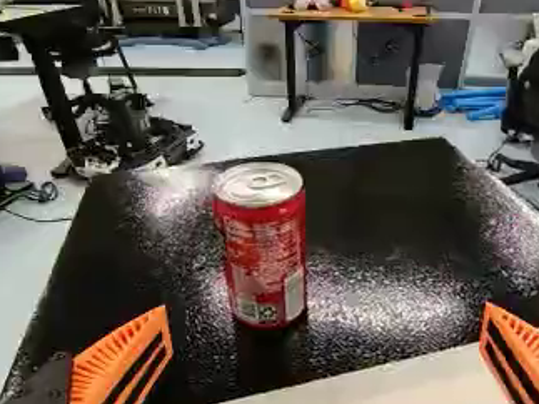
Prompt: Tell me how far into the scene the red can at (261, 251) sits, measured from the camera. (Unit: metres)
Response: 0.249 metres

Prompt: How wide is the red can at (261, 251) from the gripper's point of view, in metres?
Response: 0.051 metres

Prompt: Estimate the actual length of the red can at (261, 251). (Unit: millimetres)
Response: 115 millimetres

